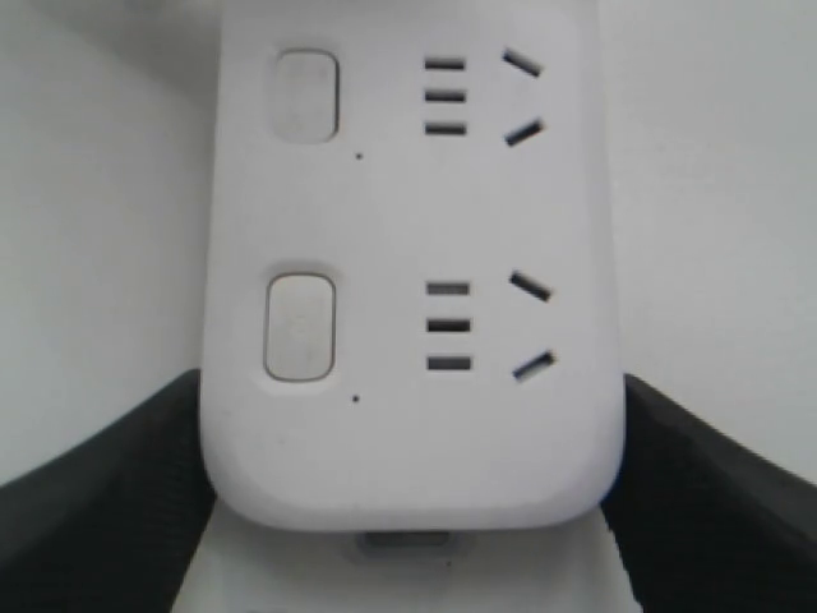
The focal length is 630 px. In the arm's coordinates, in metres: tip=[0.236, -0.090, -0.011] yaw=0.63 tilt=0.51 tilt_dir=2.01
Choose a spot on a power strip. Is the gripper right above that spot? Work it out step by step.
Power strip: pixel (409, 256)
Spot straight below the gripper: (414, 445)
Error right in the image ≈ -0.004 m
Error up in the image ≈ 0.032 m
Image right, in the arm's axes = (cos(yaw), sin(yaw)) = (cos(0.63), sin(0.63)) = (0.808, 0.589)
Image up, in the arm's axes = (-sin(yaw), cos(yaw)) = (-0.589, 0.808)
Move = error right · image right + error up · image up = -0.004 · (0.808, 0.589) + 0.032 · (-0.589, 0.808) = (-0.022, 0.024) m
Target = tip + move = (0.236, -0.090) + (-0.022, 0.024) = (0.214, -0.066) m
Distance to move = √((-0.022)² + 0.024²) = 0.033 m
Lined up (within 0.02 m)? 0.033 ≥ 0.02, so no
